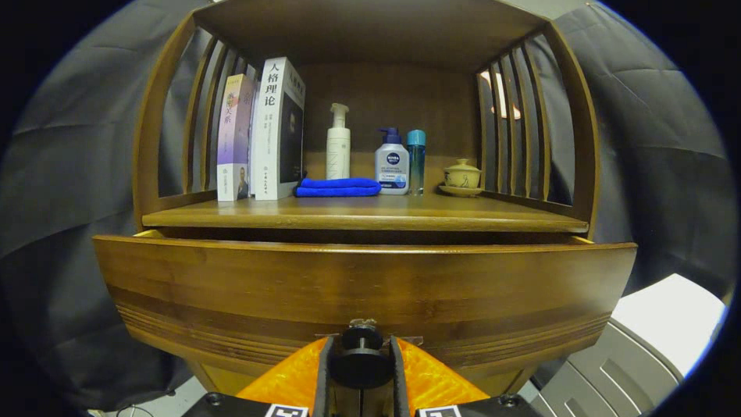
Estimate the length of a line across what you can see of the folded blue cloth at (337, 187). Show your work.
True size ≈ 13.1 cm
Opposite edges: (296, 187), (380, 187)
Apparent size = 380 - 296 = 84 px
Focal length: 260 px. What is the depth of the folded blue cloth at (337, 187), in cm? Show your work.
Distance from the camera = focal length × true size / apparent size = 260 × 13.1 / 84 = 40.5 cm
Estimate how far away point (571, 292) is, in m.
0.153
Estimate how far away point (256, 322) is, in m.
0.155
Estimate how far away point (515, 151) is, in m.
0.379
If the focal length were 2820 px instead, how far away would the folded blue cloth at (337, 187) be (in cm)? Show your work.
Distance from the camera = focal length × true size / apparent size = 2820 × 13.1 / 84 = 439.8 cm
